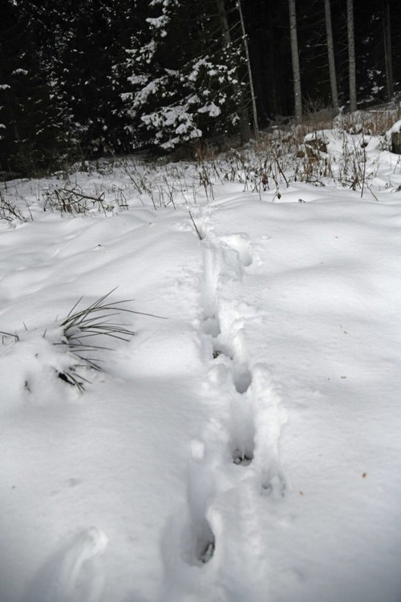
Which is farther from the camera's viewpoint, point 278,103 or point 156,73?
point 278,103

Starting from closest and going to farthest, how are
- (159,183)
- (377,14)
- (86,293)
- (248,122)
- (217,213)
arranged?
(86,293) → (217,213) → (159,183) → (248,122) → (377,14)

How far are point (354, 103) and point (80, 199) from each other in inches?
459

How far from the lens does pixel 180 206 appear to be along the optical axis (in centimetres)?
338

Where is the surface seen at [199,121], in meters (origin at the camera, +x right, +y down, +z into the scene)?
(-0.03, -4.79, 8.27)

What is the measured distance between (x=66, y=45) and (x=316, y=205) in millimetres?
14347

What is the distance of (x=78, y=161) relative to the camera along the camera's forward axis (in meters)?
9.80

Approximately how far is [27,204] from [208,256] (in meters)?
3.98

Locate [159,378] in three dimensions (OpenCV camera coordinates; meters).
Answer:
(-0.15, 0.29, 1.17)

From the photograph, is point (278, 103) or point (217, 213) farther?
point (278, 103)

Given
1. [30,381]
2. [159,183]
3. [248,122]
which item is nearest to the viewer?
[30,381]

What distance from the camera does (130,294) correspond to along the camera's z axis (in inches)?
66.9

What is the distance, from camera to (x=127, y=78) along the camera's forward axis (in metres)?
8.05

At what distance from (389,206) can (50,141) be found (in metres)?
10.3

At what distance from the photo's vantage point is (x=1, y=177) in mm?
8742

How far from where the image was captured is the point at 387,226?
1.89 m

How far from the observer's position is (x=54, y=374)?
3.68 ft

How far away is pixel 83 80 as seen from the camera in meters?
11.4

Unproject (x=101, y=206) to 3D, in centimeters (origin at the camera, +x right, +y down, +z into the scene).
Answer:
(-127, -122, 399)

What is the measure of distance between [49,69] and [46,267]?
13436 millimetres

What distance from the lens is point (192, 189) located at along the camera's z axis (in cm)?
418

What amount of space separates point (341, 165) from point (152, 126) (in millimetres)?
6231

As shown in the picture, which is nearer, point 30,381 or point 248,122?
point 30,381
